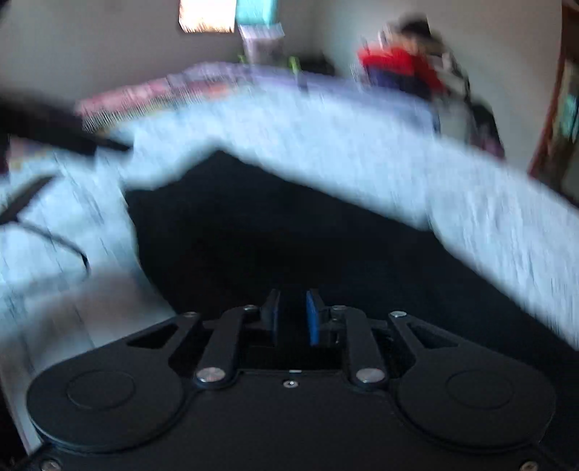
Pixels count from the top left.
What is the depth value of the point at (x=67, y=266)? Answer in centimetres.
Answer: 18.6 cm
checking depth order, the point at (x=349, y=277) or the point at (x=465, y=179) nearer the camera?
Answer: the point at (x=349, y=277)
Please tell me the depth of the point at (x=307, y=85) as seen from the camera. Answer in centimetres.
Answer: 126.1 cm
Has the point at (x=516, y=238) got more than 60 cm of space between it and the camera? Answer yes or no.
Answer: no
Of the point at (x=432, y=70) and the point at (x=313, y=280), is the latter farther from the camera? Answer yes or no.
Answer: no
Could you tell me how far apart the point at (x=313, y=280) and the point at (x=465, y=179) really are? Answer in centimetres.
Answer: 42.1 cm
